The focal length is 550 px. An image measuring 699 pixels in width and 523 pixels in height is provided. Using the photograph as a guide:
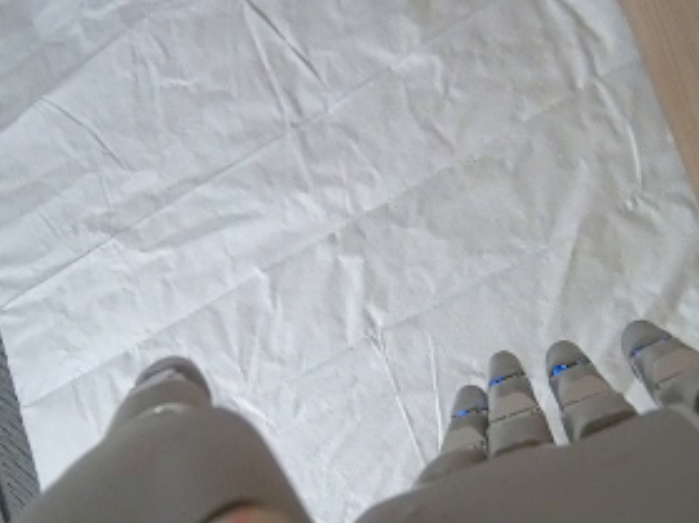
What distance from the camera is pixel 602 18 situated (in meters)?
0.54

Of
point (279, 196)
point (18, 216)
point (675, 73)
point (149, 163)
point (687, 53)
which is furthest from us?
point (18, 216)

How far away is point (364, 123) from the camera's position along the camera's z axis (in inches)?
24.16

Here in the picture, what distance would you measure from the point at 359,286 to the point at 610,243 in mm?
257

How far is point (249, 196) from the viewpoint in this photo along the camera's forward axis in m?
0.66

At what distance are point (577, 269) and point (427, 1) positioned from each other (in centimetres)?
30.0

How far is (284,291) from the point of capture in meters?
0.63

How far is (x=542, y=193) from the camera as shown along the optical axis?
0.54m

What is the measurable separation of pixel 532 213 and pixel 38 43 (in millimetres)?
658

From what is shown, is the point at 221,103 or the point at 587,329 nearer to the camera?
the point at 587,329

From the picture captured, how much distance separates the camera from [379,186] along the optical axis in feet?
1.98

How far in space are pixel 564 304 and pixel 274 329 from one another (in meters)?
0.32

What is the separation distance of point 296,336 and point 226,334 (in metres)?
0.09

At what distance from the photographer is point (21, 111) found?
78.3 centimetres

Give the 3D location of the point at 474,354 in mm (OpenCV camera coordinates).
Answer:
(130, 88, 553)

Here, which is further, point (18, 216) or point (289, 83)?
point (18, 216)

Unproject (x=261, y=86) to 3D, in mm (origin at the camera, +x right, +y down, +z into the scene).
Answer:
(-95, -179, 660)

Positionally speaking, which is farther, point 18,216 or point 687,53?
point 18,216

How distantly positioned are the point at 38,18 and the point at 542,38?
635 mm

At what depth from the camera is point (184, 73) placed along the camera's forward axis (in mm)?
697

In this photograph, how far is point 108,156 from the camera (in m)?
0.73

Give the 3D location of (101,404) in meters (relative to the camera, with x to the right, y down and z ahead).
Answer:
(-0.303, 0.165, 0.707)

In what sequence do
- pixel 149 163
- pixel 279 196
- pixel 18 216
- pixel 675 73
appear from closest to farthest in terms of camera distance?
pixel 675 73
pixel 279 196
pixel 149 163
pixel 18 216
